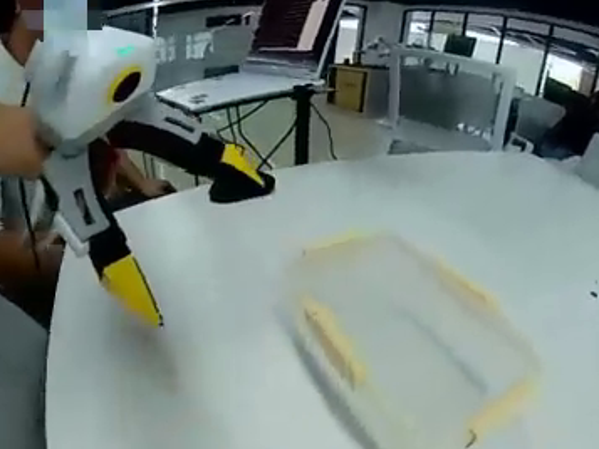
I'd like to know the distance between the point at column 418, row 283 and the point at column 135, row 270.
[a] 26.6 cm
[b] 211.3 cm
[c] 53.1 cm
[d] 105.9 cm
[a]
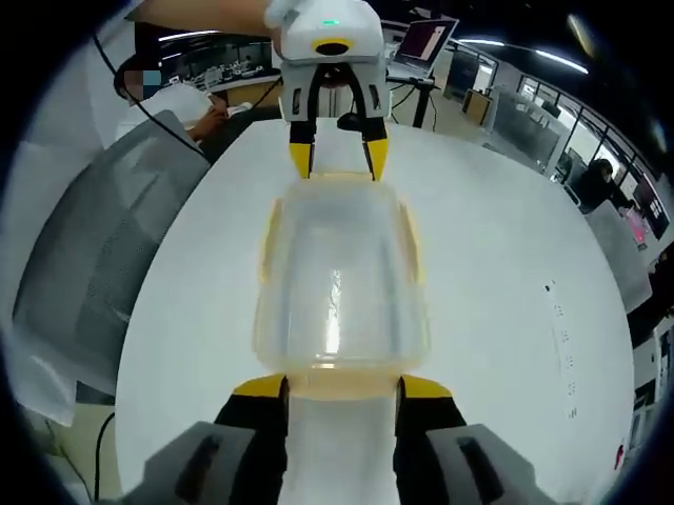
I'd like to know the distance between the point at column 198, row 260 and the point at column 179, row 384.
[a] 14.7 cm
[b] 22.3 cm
[a]
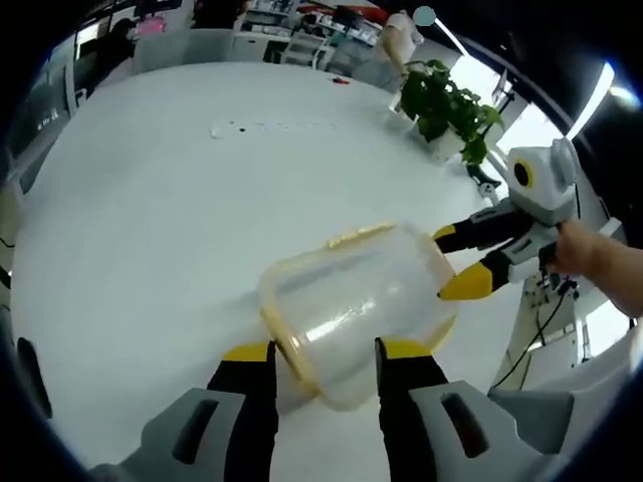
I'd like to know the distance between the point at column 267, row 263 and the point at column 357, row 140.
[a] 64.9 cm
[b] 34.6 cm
[b]
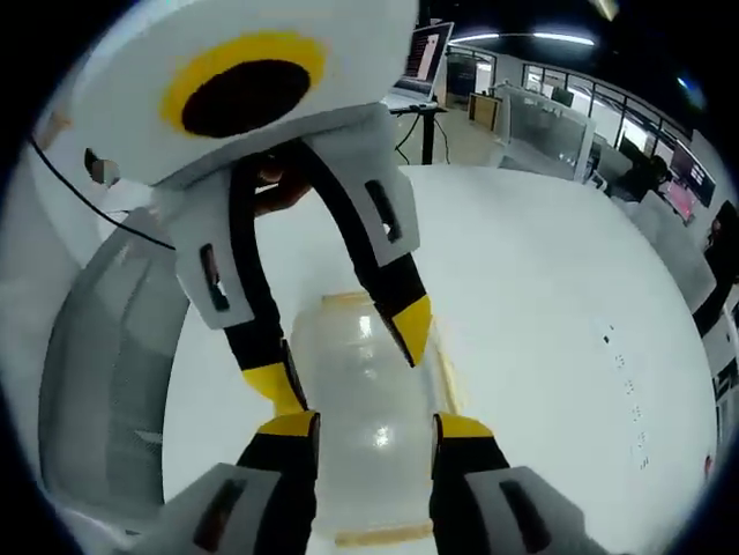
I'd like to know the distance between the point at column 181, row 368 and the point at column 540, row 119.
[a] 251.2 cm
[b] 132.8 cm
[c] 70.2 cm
[b]
